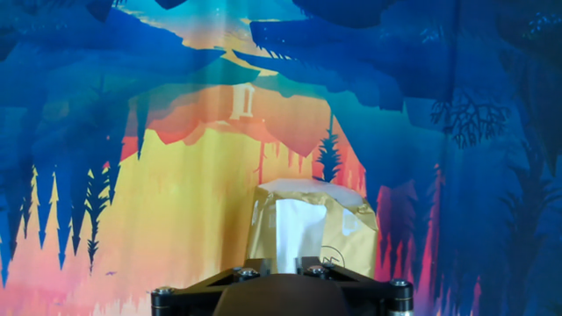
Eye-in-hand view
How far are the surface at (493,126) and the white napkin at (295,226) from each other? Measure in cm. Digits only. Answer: 20.4
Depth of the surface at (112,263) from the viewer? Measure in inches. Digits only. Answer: 13.2
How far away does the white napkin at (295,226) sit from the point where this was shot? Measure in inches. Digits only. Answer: 11.4
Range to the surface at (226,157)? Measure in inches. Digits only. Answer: 13.1
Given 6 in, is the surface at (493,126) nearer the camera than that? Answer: Nope
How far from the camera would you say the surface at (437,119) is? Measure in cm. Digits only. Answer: 34.7
